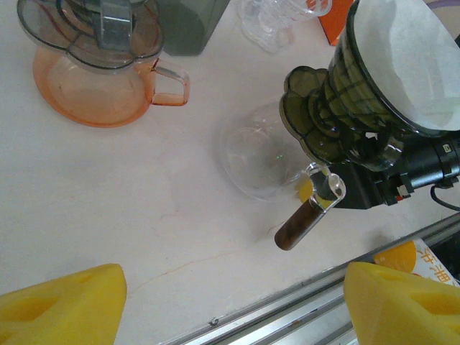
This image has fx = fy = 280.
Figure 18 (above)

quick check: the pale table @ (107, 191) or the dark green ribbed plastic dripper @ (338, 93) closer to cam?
the dark green ribbed plastic dripper
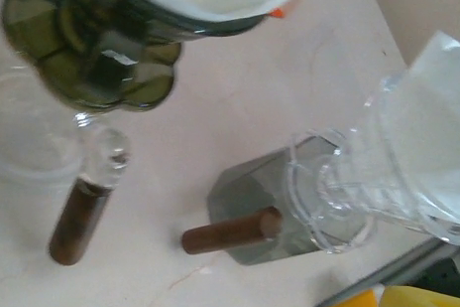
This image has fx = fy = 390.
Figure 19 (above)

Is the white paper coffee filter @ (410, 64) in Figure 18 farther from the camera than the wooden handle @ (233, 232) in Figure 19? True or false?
false
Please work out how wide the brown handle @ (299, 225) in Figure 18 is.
0.021 m
